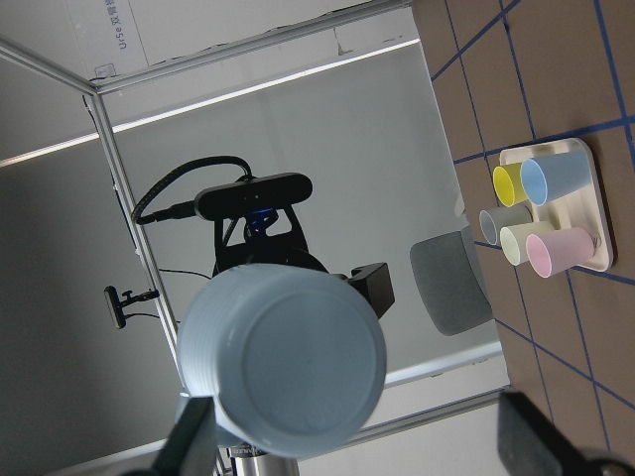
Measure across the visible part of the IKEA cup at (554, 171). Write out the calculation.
Physical size ≈ 6.5 cm
Edge pixels: (551, 155), (561, 196)
Size in pixels = sqrt((561 - 551)^2 + (196 - 155)^2) = 42 px
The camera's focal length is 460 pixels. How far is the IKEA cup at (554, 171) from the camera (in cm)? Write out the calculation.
Distance = focal length * physical size / size in pixels = 460 * 6.5 / 42 = 71.2 cm
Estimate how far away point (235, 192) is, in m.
0.349
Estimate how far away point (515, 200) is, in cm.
81.9
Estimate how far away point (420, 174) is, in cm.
250.4
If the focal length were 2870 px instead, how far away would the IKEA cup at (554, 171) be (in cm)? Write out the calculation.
Distance = focal length * physical size / size in pixels = 2870 * 6.5 / 42 = 444.2 cm
